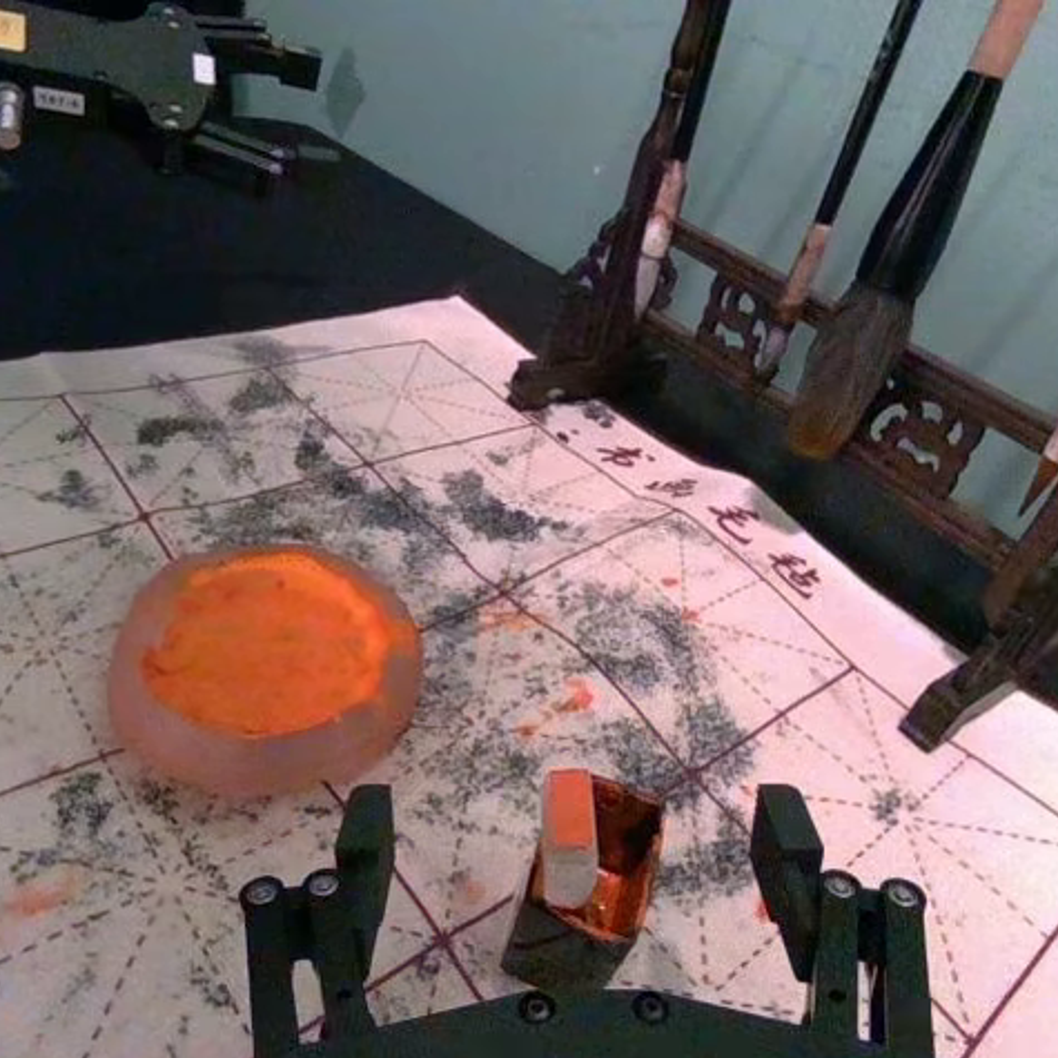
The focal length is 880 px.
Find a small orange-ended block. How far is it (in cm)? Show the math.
Location: (571, 823)
Edges: (570, 769), (570, 907)
Apparent size = 907 - 769 = 138 px
Physical size ~ 2.8 cm
Distance from the camera = focal length * physical size / apparent size = 880 * 2.8 / 138 = 17.9 cm
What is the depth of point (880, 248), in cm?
30.7
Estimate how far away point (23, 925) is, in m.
0.207
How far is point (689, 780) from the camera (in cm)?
27.8
